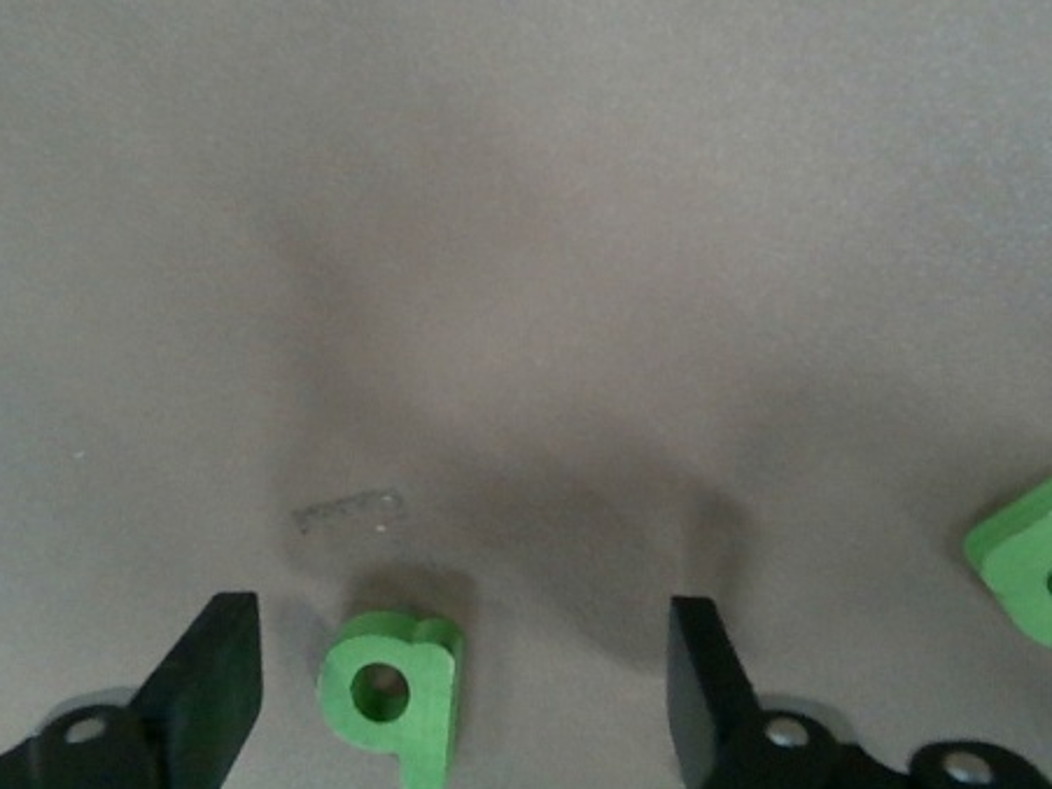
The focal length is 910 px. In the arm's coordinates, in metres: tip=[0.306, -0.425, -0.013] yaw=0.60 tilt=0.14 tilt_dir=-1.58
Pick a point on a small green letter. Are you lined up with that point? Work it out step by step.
Small green letter: at (388, 678)
Going straight down, the gripper lands at: (461, 667)
Offset right in the image ≈ -0.013 m
Offset up in the image ≈ -0.001 m
Image right, in the arm's axes = (cos(yaw), sin(yaw)) = (cos(0.60), sin(0.60)) = (0.825, 0.565)
Image up, in the arm's axes = (-sin(yaw), cos(yaw)) = (-0.565, 0.825)
Move = offset right × image right + offset up × image up = -0.013 × (0.825, 0.565) + (-0.001) × (-0.565, 0.825) = (-0.010, -0.008) m
Goal = tip + move = (0.306, -0.425) + (-0.010, -0.008) = (0.296, -0.433) m
Length of the move = √((-0.010)² + (-0.008)²) = 0.013 m
Lined up (within 0.02 m)? 0.013 < 0.02, so yes
